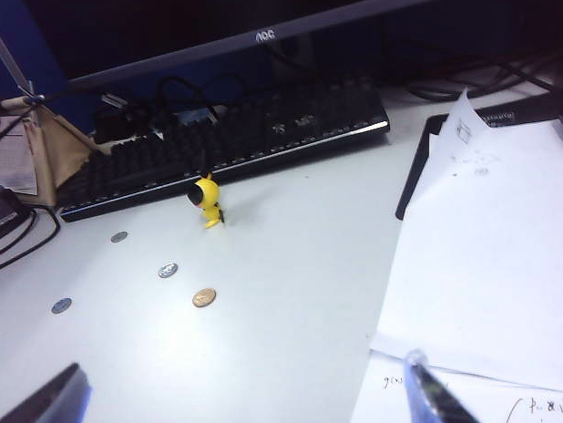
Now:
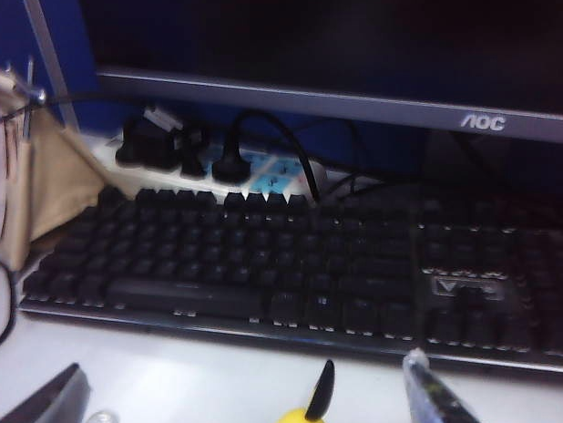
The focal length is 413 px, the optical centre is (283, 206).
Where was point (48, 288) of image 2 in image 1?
[74, 199]
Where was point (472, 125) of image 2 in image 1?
[261, 39]
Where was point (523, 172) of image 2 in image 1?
[332, 68]
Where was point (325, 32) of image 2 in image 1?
[177, 15]
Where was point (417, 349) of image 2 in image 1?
[265, 155]
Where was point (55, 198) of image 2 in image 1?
[63, 160]
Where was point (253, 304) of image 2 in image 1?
[183, 165]
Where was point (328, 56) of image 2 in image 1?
[183, 27]
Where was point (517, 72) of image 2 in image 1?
[266, 6]
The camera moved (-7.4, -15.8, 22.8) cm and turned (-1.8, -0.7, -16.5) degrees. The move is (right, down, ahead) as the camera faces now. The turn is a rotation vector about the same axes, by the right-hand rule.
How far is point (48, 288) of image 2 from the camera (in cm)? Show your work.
Match in image 1: (74, 199)
Lens distortion: small
With the camera's turn undone = (74, 199) rotated by (1.8, 0.7, 16.5) degrees = (92, 128)
Disparity in y = 128 - 288 = -160 px
Pixels from centre = 128 - 206 = -78 px
Depth = (focal length × move down - pixels from centre × move ahead) / disparity = (413 × (-15.8) - (-78) × 22.8) / (-160) = (-6525.4 - (-1778.4)) / (-160) = -4747 / (-160) = 29.7 cm
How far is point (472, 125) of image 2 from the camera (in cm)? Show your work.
Match in image 1: (261, 39)
Lens distortion: small
With the camera's turn undone = (261, 39) rotated by (1.8, 0.7, 16.5) degrees = (317, 25)
Disparity in x = 317 - 472 = -155 px
Pixels from centre = 317 - 283 = 34 px
Depth = (focal length × move right - pixels from centre × move ahead) / disparity = (413 × (-7.4) - 34 × 22.8) / (-155) = (-3056.2 - 775.2) / (-155) = -3831.4 / (-155) = 24.7 cm
